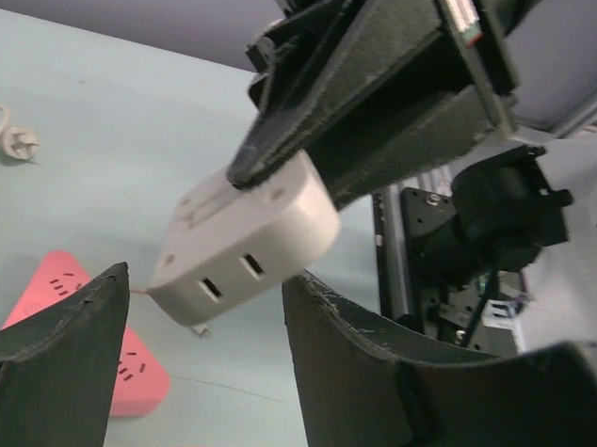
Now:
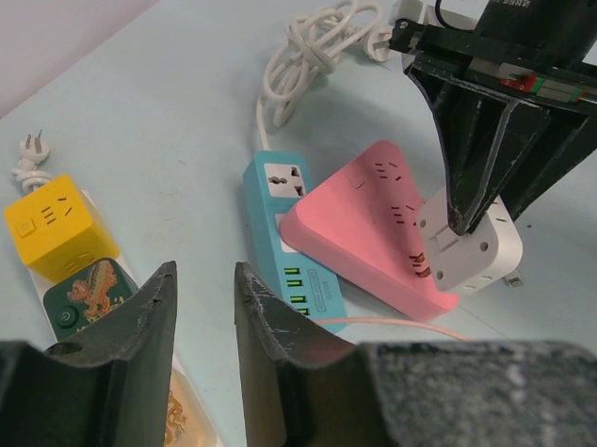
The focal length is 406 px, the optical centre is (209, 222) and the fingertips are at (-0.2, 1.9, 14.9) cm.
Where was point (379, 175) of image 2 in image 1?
[58, 293]
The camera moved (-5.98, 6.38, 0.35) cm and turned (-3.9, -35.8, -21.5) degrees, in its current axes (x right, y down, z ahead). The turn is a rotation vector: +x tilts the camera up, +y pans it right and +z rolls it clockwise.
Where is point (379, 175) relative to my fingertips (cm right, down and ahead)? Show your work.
In image 1: (58, 293)
Lens distortion: small
Without the rotation = (58, 293) rotated by (3.9, 35.8, 21.5) degrees = (305, 252)
Parallax in y = 252 − 175 = 77 px
Pixels from centre = 252 − 222 = 30 px
Depth = (focal length × move down − pixels from centre × move ahead) / parallax = (406 × 6.38 − 30 × 0.35) / 77 = (2590.28 − 10.5) / 77 = 2579.78 / 77 = 33.5 cm
Right of the camera ≈ 14.2 cm
Down from the camera ≈ -3.9 cm
Offset = (right, down, depth) − fingertips = (14.2, -3.9, 33.5) − (-0.2, 1.9, 14.9) = (14.4, -5.8, 18.6) cm
Between the fingers? no
